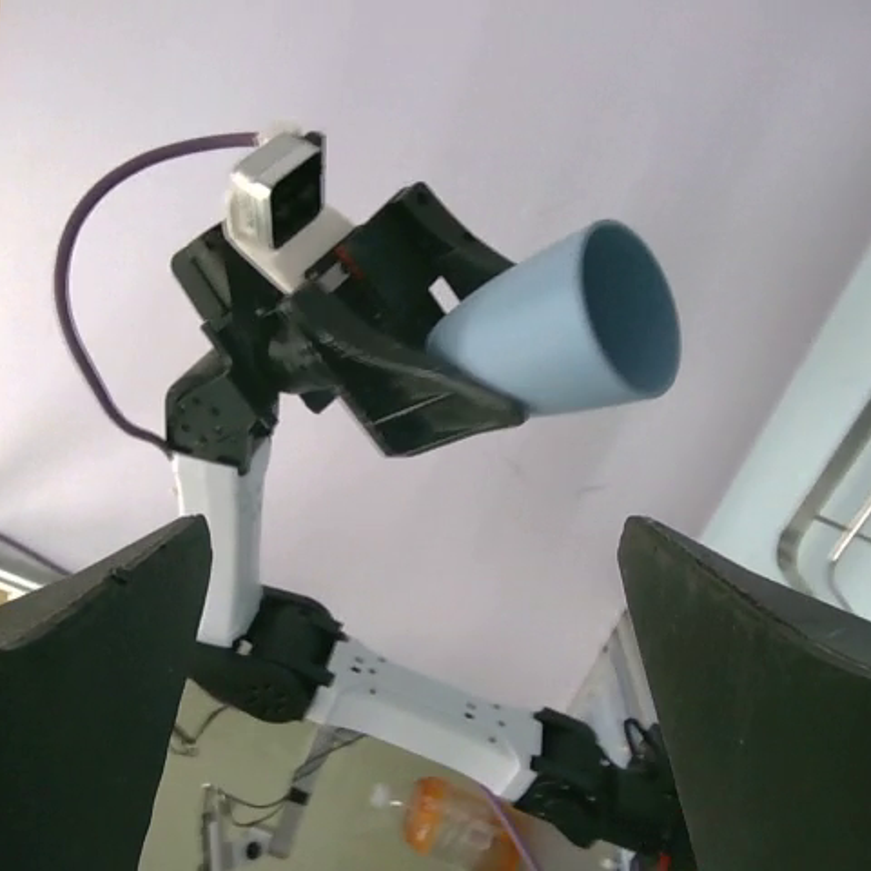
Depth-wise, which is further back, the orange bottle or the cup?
the orange bottle
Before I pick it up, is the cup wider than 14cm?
no
